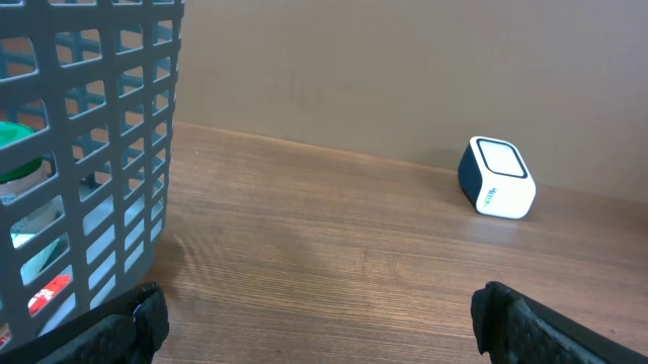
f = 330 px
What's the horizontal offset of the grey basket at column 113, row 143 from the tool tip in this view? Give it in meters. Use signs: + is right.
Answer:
-0.119
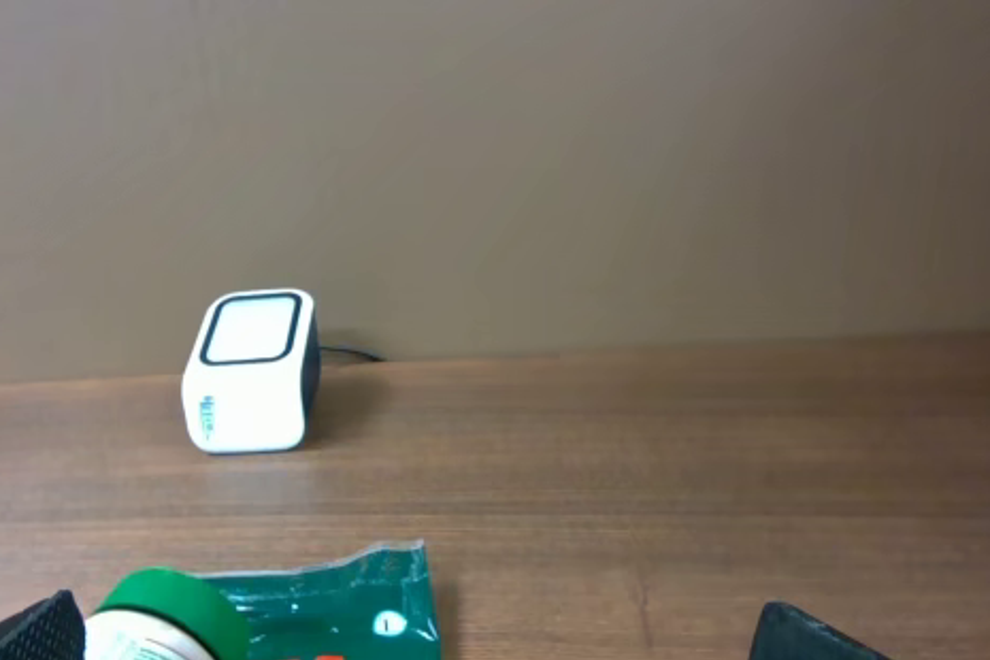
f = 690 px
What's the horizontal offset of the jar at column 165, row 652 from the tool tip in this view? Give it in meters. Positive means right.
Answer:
-0.098
